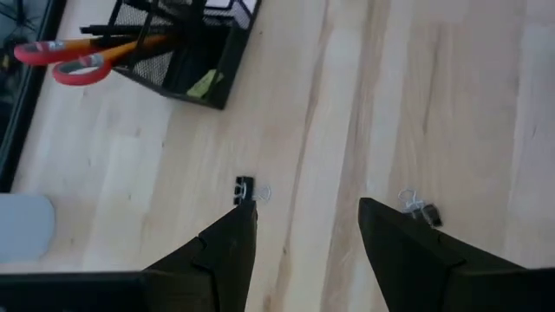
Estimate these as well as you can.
viewer distance to the spot at (x=379, y=263):
89 mm
the spot at (x=460, y=170) compared to the spot at (x=292, y=198), nearer:
the spot at (x=460, y=170)
d_depth(the spot at (x=129, y=39), the spot at (x=506, y=72)):
45 mm
the spot at (x=292, y=198) to the spot at (x=425, y=273) dist:
232 mm
estimated 3D distance, the spot at (x=506, y=72) to the spot at (x=515, y=121):
46 mm
the spot at (x=425, y=273) depth:
66 mm
